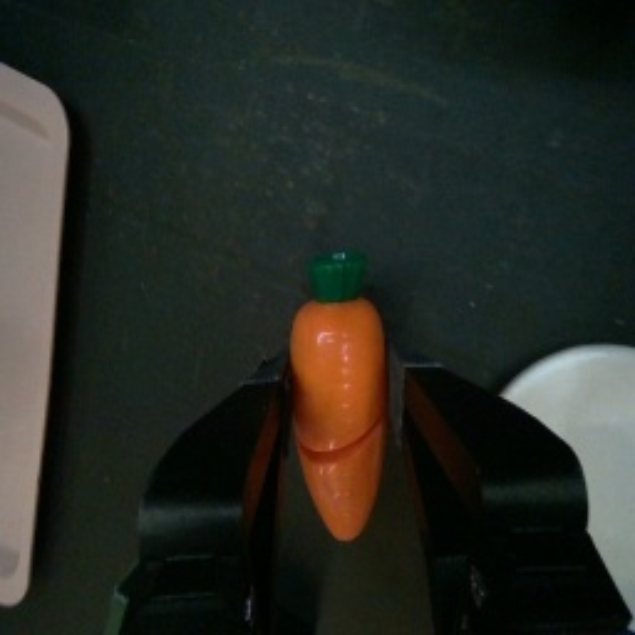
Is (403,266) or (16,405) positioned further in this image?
(16,405)

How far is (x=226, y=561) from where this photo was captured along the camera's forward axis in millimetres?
70

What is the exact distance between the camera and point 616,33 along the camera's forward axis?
13.8 cm

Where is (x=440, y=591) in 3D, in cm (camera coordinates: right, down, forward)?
(3.1, 5.3, 9.9)

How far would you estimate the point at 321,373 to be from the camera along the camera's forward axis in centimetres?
12.5

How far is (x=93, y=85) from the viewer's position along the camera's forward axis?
18.8cm

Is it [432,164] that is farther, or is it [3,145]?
[3,145]

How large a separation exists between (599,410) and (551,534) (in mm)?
96

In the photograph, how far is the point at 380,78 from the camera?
158mm

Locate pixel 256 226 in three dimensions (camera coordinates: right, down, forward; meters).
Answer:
(-0.028, -0.030, 0.175)

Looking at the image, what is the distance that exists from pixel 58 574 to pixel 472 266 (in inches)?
9.96

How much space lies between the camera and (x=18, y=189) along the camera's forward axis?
196 millimetres

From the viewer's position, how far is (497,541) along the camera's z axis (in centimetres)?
7.0

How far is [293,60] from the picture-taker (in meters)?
0.165

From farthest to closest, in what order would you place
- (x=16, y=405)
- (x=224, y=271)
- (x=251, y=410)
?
(x=16, y=405) > (x=224, y=271) > (x=251, y=410)

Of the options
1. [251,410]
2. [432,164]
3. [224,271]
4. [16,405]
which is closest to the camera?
[251,410]

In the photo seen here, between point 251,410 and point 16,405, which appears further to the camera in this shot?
point 16,405

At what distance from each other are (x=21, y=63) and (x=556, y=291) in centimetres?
26.1

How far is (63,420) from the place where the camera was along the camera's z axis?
8.24 inches

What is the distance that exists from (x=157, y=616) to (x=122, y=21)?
195 mm

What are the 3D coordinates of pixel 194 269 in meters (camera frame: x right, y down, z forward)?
(-0.059, -0.016, 0.184)

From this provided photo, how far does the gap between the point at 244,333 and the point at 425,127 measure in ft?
0.337

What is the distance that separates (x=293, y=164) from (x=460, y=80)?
7.1 cm
